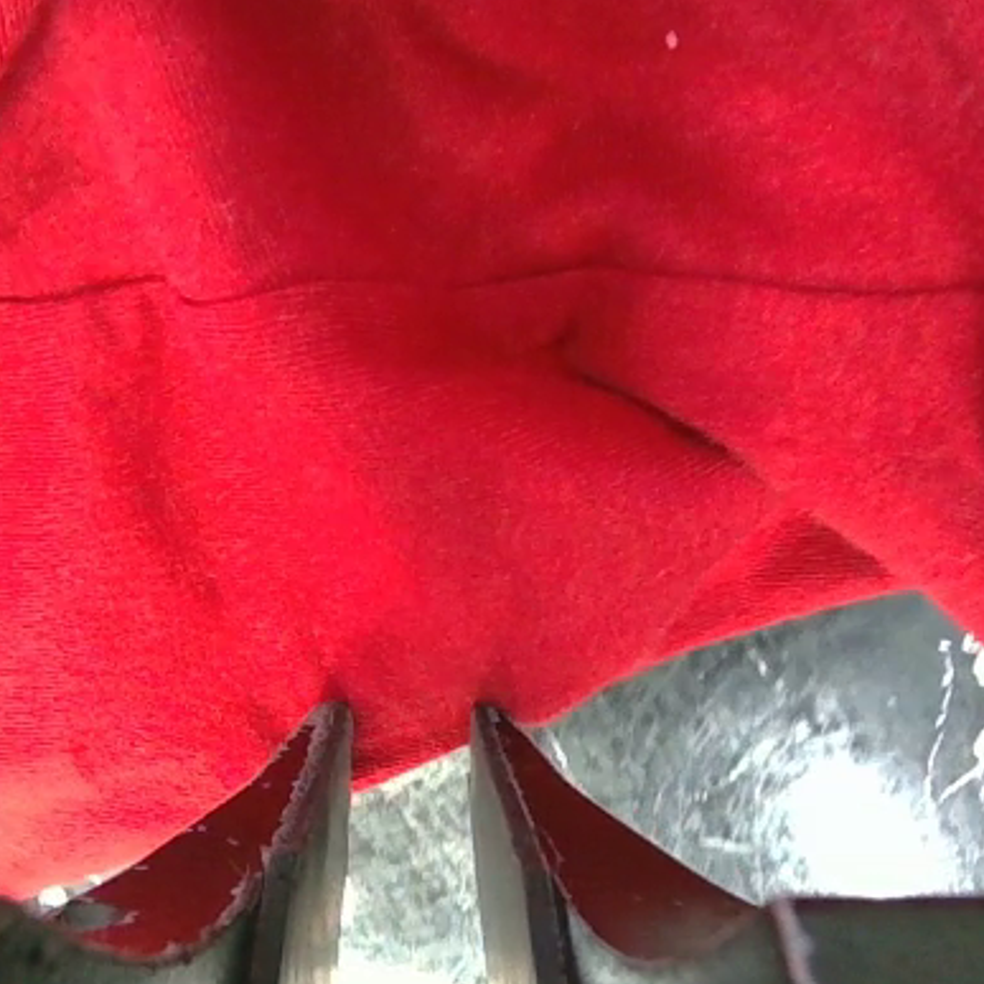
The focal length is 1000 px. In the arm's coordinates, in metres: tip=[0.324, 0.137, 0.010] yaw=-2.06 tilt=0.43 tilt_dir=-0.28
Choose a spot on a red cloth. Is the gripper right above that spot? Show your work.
Red cloth: at (118, 375)
Going straight down, the gripper lands at: (407, 730)
Error right in the image ~ -0.037 m
Error up in the image ~ 0.053 m
Image right, in the arm's axes = (cos(yaw), sin(yaw)) = (cos(-2.06), sin(-2.06)) = (-0.470, -0.883)
Image up, in the arm's axes = (-sin(yaw), cos(yaw)) = (0.883, -0.470)
Move = error right * image right + error up * image up = -0.037 * (-0.470, -0.883) + 0.053 * (0.883, -0.470) = (0.064, 0.008) m
Target = tip + move = (0.324, 0.137) + (0.064, 0.008) = (0.388, 0.145) m
Length of the move = sqrt(0.064**2 + 0.008**2) = 0.064 m
Lined up (within 0.02 m)? 0.064 >= 0.02, so no
